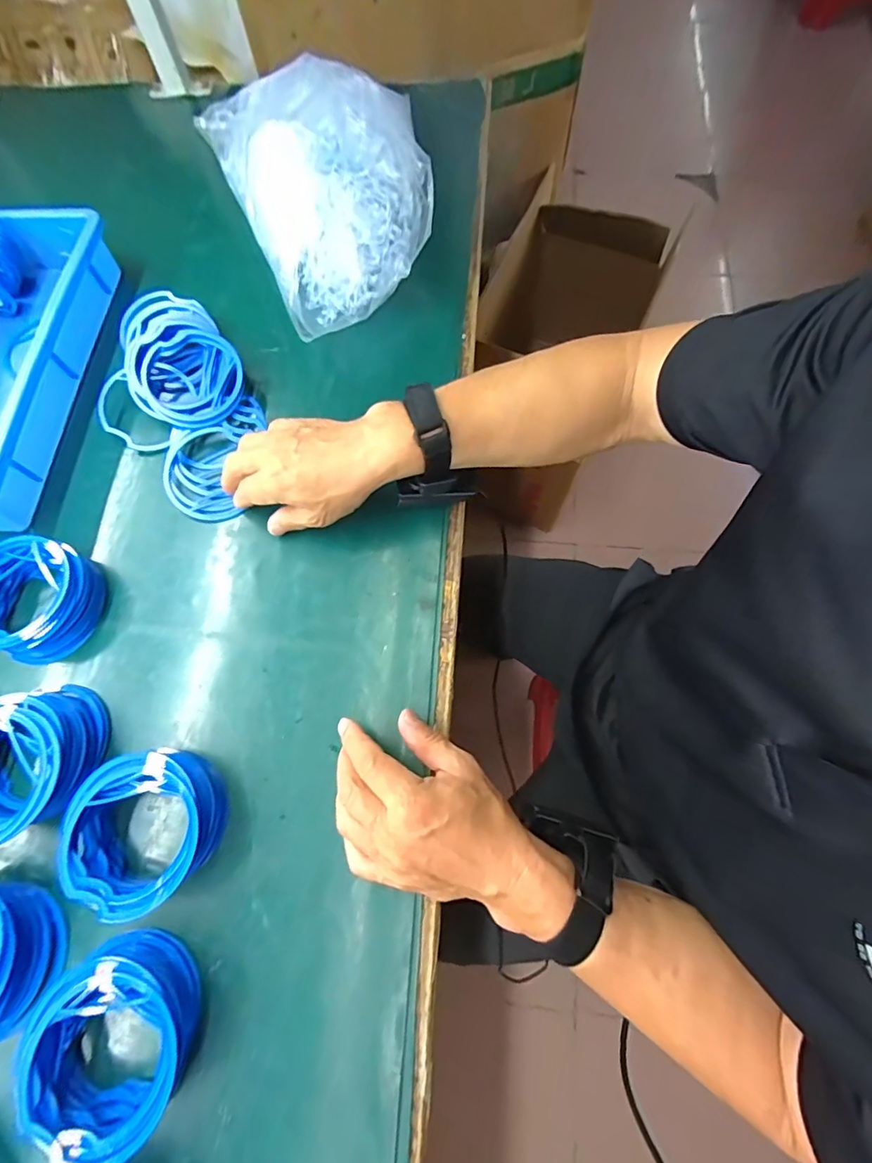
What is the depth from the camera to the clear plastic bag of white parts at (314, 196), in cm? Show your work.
Edges: (264, 76), (378, 309)
Physical size across the view ~ 28.2 cm
Size in the image = sqrt((378 - 264)**2 + (309 - 76)**2) = 259 px
Focal length ~ 480 px
Depth = focal length * physical size / size in the image = 480 * 28.2 / 259 = 52.3 cm
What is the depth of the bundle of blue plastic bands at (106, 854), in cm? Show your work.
Edges: (139, 752), (139, 919)
Physical size across the view ~ 12.1 cm
Size in the image = 919 - 752 = 167 px
Depth = focal length * physical size / size in the image = 480 * 12.1 / 167 = 34.8 cm
